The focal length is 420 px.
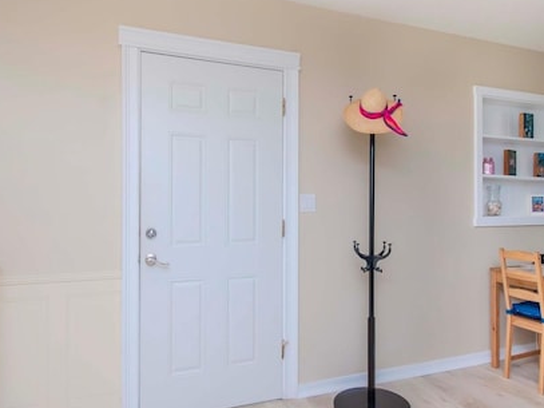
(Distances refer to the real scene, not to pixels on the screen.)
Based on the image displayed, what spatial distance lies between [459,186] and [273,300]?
5.38 ft

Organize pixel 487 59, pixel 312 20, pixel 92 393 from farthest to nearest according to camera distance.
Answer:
pixel 487 59, pixel 312 20, pixel 92 393

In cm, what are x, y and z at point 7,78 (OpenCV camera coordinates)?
(-128, -61, 214)

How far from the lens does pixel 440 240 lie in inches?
118

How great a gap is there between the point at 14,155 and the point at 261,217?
4.30ft

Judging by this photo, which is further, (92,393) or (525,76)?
(525,76)

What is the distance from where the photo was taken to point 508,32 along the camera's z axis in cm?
301

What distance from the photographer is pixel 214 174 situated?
8.10ft

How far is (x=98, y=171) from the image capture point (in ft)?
7.39

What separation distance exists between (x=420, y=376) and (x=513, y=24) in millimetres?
2559

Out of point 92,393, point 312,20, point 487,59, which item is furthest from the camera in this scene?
point 487,59

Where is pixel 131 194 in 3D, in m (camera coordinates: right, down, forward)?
(-0.74, -0.05, 2.29)

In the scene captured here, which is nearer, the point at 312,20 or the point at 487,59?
the point at 312,20

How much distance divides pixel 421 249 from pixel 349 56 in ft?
4.66

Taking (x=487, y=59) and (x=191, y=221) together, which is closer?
(x=191, y=221)

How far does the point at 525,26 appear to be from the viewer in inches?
114

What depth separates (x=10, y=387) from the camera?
82.3 inches

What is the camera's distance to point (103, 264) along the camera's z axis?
2250 mm

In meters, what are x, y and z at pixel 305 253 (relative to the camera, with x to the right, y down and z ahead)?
(0.22, 0.31, 2.63)

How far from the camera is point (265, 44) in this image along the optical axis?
2.56 metres

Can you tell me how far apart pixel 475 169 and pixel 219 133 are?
6.41 feet

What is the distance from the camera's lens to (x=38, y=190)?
2164 mm

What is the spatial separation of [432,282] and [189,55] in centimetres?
222
